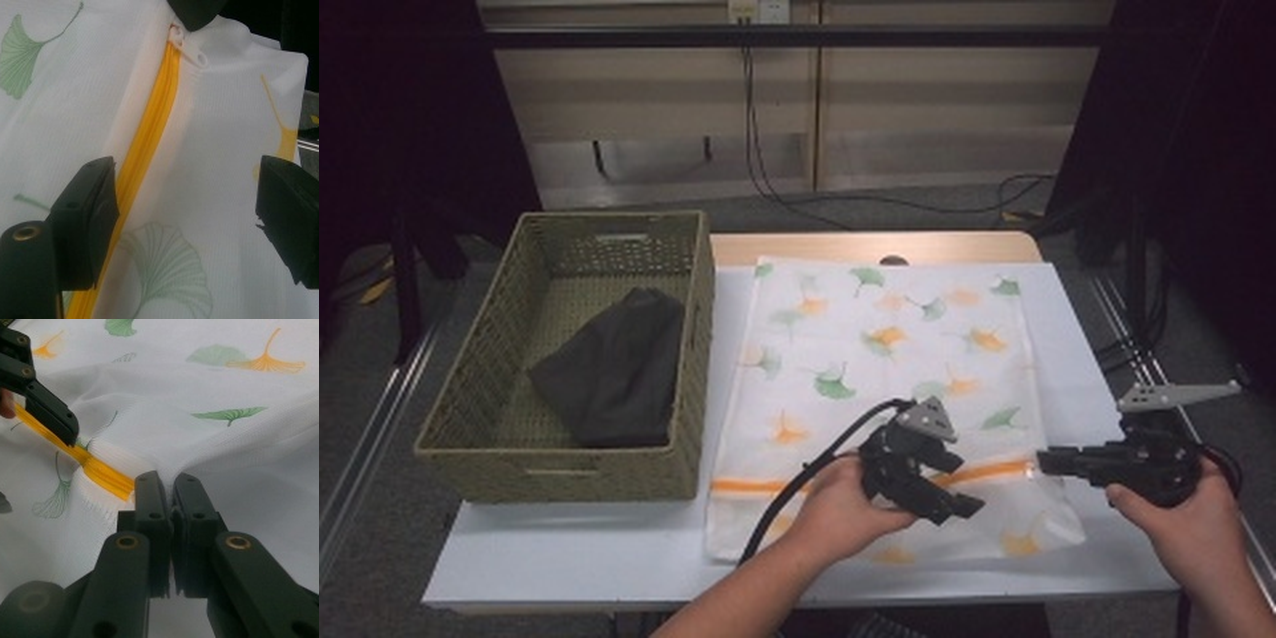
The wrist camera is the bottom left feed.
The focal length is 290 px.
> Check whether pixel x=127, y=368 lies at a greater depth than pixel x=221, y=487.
Yes
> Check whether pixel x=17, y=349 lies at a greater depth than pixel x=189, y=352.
No
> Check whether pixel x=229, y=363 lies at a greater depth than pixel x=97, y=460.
Yes
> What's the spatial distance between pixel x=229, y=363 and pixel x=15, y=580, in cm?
23 cm
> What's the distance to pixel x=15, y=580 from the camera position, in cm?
19 cm
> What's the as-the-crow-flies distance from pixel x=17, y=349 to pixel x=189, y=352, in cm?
14 cm
